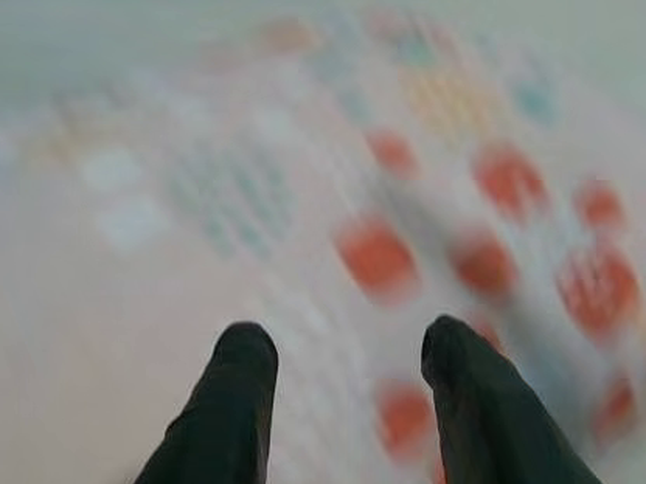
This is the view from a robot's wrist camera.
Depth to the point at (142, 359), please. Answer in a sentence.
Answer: From where the picture was taken, the point at (142, 359) is about 0.192 meters away.
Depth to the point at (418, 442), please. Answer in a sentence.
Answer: From where the picture was taken, the point at (418, 442) is about 0.208 meters away.
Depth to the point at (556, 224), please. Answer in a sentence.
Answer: From where the picture was taken, the point at (556, 224) is about 0.272 meters away.
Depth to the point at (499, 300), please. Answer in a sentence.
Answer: From where the picture was taken, the point at (499, 300) is about 0.242 meters away.
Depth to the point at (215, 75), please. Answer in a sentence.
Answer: From where the picture was taken, the point at (215, 75) is about 0.331 meters away.
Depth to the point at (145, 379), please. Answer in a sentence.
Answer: From where the picture was taken, the point at (145, 379) is about 0.188 meters away.
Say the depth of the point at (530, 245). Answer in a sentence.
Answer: The image puts the point at (530, 245) at a depth of 0.261 meters.
